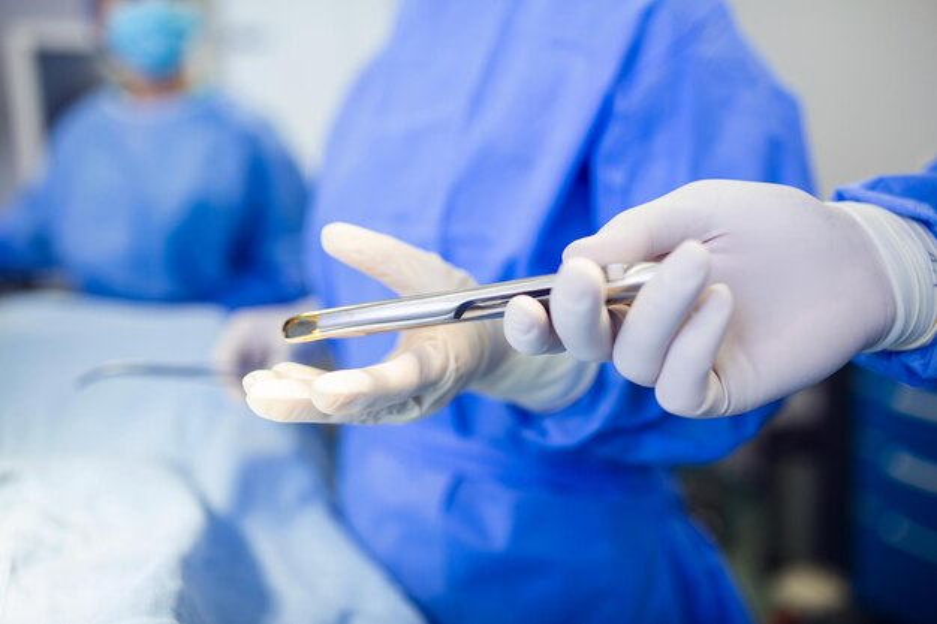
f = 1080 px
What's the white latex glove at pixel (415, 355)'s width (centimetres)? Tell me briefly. To grasp the white latex glove at pixel (415, 355), the gripper must open about 8.4 cm.
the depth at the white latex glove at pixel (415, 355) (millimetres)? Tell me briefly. The depth of the white latex glove at pixel (415, 355) is 504 mm.
